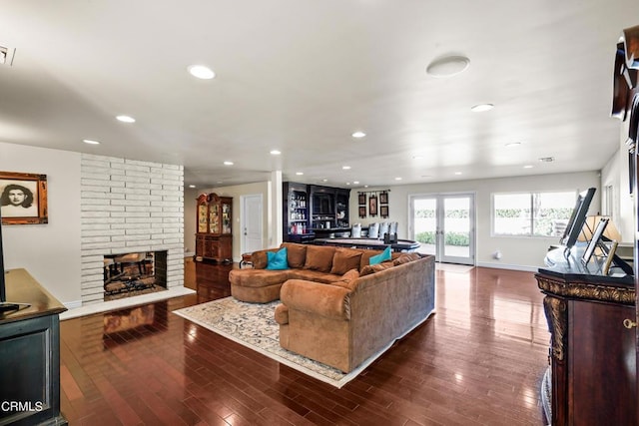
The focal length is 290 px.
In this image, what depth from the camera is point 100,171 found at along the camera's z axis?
4.81 metres

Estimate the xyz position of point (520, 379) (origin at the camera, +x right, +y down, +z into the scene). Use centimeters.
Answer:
(179, 149, 257)

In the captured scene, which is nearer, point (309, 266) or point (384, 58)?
point (384, 58)

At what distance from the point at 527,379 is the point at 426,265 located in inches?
67.0

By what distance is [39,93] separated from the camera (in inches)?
91.7

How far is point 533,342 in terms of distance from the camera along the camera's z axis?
10.9ft

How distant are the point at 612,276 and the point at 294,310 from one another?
2.40 meters

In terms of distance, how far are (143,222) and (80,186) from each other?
109 centimetres

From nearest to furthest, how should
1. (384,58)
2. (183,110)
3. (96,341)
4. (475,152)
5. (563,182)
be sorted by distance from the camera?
(384,58) < (183,110) < (96,341) < (475,152) < (563,182)

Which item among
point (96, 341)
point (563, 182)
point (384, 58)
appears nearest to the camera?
point (384, 58)

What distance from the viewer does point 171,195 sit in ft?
18.7

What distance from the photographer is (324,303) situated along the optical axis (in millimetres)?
2668

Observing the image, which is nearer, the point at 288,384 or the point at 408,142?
the point at 288,384

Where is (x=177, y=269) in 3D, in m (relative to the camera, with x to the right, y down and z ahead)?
(-2.82, 1.13, 5.72)

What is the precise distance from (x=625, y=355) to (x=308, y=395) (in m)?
2.01

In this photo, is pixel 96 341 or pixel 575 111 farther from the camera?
pixel 96 341

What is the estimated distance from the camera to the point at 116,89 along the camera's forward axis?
2244 millimetres

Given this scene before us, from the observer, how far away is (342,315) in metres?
2.57

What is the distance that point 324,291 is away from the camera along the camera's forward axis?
2738 mm

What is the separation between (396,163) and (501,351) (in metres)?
3.47

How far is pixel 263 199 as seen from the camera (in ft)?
27.4

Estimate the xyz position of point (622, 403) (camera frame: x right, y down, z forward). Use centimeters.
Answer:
(148, 93, 141)

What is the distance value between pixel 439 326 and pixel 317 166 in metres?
3.58
